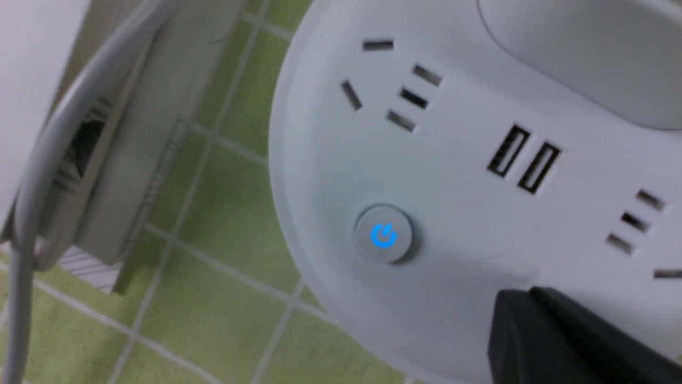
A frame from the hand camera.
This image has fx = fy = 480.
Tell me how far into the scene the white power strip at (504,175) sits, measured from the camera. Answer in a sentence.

Relative to the camera, the white power strip at (504,175) sits at a depth of 0.125 metres.

